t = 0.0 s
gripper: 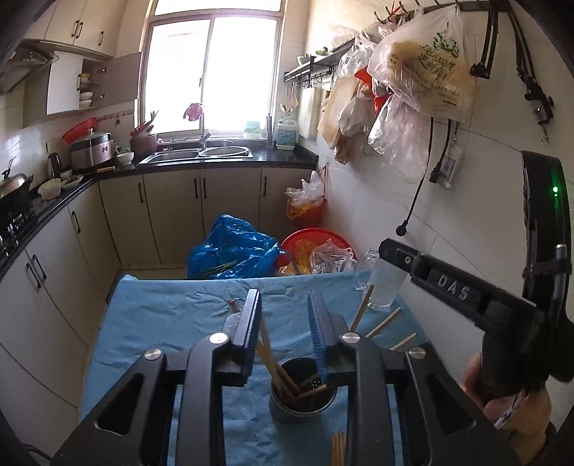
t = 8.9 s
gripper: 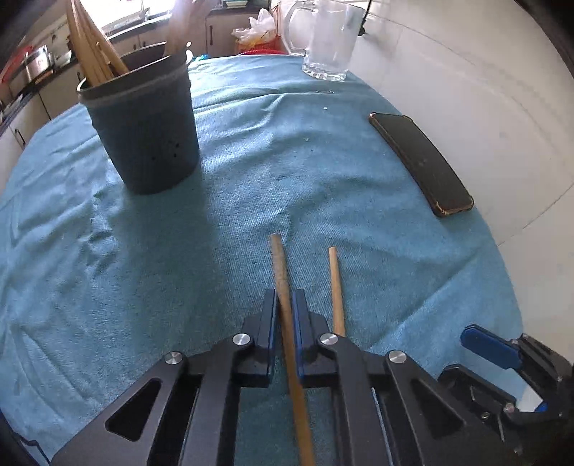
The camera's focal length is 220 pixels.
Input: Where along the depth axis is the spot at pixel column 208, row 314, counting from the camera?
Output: Its depth is about 11.9 cm.
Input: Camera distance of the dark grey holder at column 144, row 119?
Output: 9.6 cm or so.
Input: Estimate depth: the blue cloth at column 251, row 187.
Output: I'd estimate 16.6 cm.
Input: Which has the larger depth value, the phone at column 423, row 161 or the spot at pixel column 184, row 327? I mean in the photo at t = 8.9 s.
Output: Looks like the phone at column 423, row 161.
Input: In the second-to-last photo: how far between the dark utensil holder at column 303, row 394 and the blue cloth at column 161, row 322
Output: Best guess: 30.5 cm.
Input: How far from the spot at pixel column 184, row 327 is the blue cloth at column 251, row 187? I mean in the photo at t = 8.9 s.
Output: 11.1 cm or so.
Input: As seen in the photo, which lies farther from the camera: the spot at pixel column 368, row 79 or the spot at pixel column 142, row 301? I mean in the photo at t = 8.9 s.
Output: Probably the spot at pixel column 368, row 79.
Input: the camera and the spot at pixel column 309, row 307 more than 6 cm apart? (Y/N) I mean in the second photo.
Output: Y
